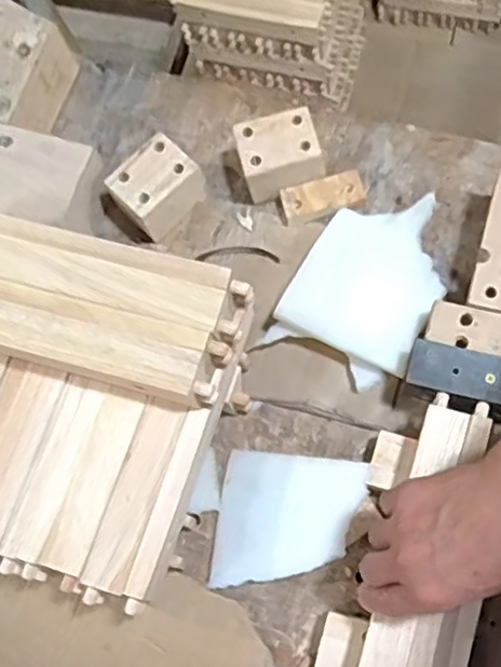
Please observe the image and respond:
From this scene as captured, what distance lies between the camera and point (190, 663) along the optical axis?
0.55 metres

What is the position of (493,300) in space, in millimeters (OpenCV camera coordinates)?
(200, -26, 555)

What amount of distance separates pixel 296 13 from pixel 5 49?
0.69 meters

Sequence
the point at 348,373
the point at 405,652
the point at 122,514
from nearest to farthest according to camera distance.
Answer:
the point at 405,652
the point at 122,514
the point at 348,373

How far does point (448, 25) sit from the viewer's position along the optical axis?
1602mm

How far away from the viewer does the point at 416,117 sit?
1.52 meters

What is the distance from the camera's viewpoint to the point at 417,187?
2.202ft

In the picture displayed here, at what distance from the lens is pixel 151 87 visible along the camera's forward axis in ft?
2.51

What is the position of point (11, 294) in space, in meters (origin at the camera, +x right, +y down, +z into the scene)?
(-0.182, -0.027, 0.569)

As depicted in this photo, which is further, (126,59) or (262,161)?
(126,59)

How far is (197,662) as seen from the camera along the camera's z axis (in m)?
0.55

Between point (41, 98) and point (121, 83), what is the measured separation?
0.272ft

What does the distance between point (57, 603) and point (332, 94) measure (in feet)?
3.73

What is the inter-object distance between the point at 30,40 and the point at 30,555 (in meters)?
0.49

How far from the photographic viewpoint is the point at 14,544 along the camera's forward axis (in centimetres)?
53.1

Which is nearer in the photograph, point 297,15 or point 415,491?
point 415,491

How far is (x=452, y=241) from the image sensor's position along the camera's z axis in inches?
25.34

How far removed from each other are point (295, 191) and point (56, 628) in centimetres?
44.8

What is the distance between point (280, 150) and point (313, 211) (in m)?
0.06

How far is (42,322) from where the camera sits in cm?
55.5

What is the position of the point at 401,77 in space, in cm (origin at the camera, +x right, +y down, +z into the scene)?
(32.3, -53.1, 152.0)

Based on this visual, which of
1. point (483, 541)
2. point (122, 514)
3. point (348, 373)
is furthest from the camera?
point (348, 373)

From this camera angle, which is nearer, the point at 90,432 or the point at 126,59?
the point at 90,432
